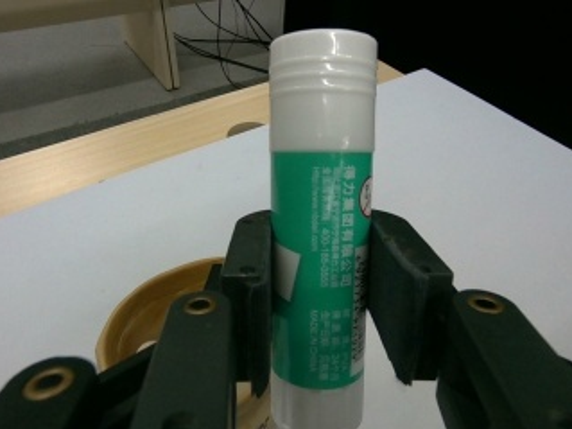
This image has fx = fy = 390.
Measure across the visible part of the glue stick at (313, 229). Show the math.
Actual size ≈ 2.0 cm
Opposite edges: (273, 229), (368, 229)
Size in pixels = 368 - 273 = 95 px
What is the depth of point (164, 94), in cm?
167.7
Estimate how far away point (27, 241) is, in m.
0.268
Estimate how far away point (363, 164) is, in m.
0.080
